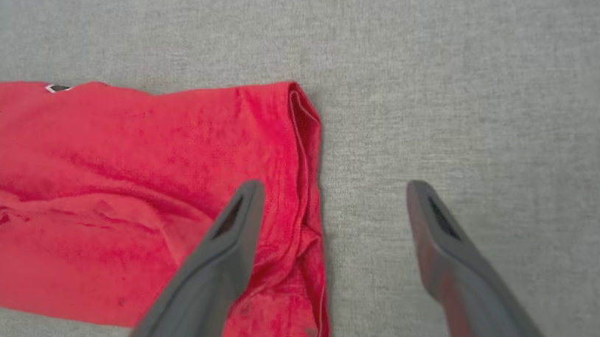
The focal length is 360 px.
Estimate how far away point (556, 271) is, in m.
0.152
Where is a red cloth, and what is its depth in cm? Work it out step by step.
Position in the image: (82, 176)
Endpoints: (92, 321), (95, 82)
Apparent size = √((95 - 92)² + (321 - 82)²) = 239 px
Actual size ≈ 14.1 cm
Depth = focal length × actual size / apparent size = 360 × 14.1 / 239 = 21.2 cm
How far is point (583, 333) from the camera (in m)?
0.147
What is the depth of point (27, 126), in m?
0.224
